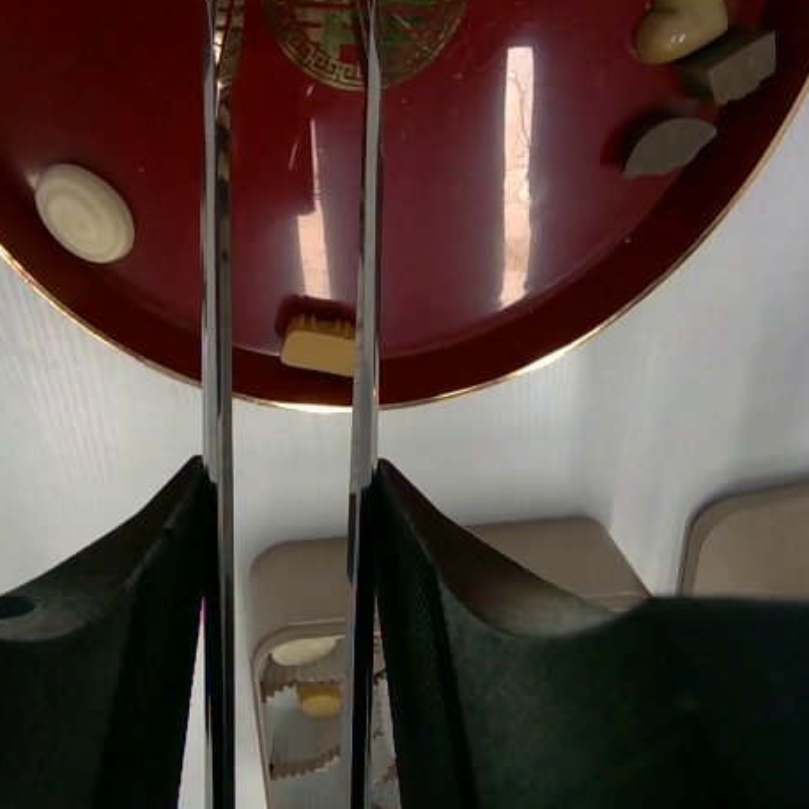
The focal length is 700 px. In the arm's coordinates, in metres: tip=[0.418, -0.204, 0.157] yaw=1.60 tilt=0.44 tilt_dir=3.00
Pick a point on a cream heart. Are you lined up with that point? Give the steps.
Cream heart: pixel (678, 16)
Going straight down, the gripper lands at: (264, 285)
Error right in the picture ≈ 0.139 m
Error up in the picture ≈ 0.094 m
Picture right, in the arm's axes = (cos(yaw), sin(yaw)) = (cos(1.60), sin(1.60)) = (-0.029, 1.000)
Picture up, in the arm's axes = (-sin(yaw), cos(yaw)) = (-1.000, -0.029)
Move = error right * picture right + error up * picture up = 0.139 * (-0.029, 1.000) + 0.094 * (-1.000, -0.029) = (-0.098, 0.136) m
Target = tip + move = (0.418, -0.204) + (-0.098, 0.136) = (0.320, -0.068) m
Distance to move = sqrt((-0.098)^2 + 0.136^2) = 0.168 m
Lined up (within 0.02 m)? 0.168 >= 0.02, so no
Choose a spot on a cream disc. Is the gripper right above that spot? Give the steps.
Cream disc: pixel (85, 213)
Going straight down, the gripper lands at: (264, 285)
Error right in the picture ≈ -0.062 m
Error up in the picture ≈ 0.032 m
Picture right, in the arm's axes = (cos(yaw), sin(yaw)) = (cos(1.60), sin(1.60)) = (-0.029, 1.000)
Picture up, in the arm's axes = (-sin(yaw), cos(yaw)) = (-1.000, -0.029)
Move = error right * picture right + error up * picture up = -0.062 * (-0.029, 1.000) + 0.032 * (-1.000, -0.029) = (-0.030, -0.063) m
Target = tip + move = (0.418, -0.204) + (-0.030, -0.063) = (0.388, -0.267) m
Distance to move = sqrt((-0.030)^2 + (-0.063)^2) = 0.070 m
Lined up (within 0.02 m)? 0.070 >= 0.02, so no
